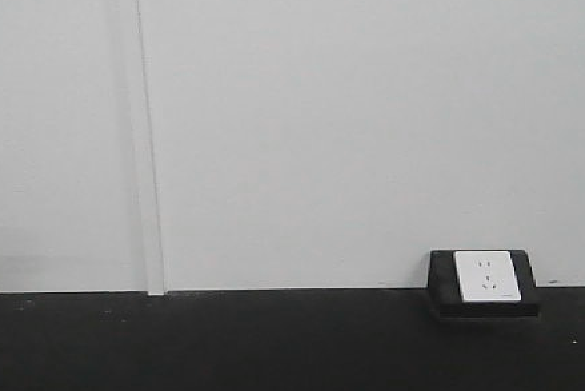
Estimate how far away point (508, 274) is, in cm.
99.2
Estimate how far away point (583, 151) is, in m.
0.97
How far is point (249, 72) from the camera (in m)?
0.91
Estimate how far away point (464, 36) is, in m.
0.90
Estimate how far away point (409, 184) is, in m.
0.98
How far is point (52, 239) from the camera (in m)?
1.02
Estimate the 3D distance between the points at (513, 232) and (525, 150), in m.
0.13
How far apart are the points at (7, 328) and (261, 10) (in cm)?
58.7
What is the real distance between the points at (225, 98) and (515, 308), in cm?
52.3
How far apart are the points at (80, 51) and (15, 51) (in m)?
0.09
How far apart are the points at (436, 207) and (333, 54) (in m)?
0.28
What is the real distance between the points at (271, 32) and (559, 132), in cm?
44.5
